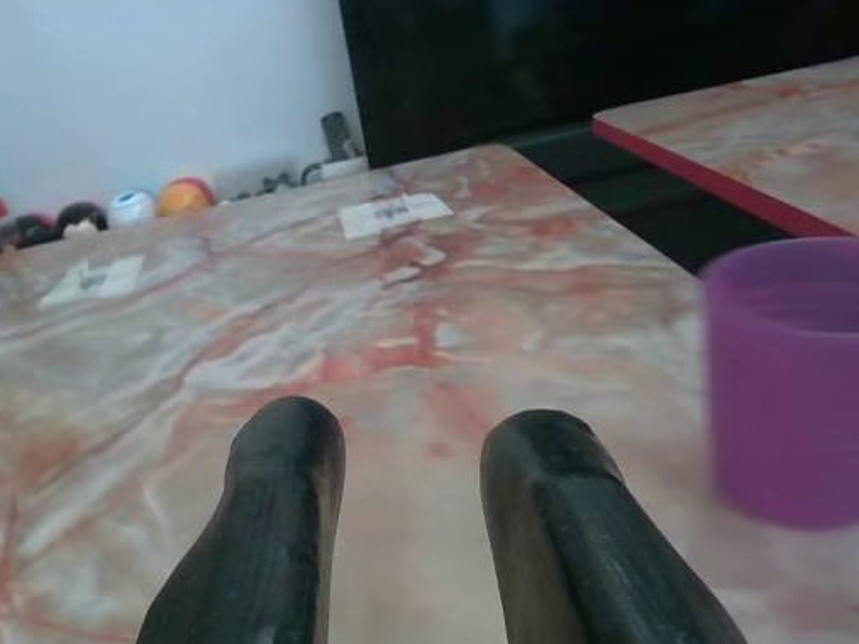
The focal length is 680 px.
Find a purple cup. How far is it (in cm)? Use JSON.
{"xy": [805, 312], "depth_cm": 23.9}
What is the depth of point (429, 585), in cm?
24.6
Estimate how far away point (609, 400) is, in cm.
31.9
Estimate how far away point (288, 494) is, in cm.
7.7
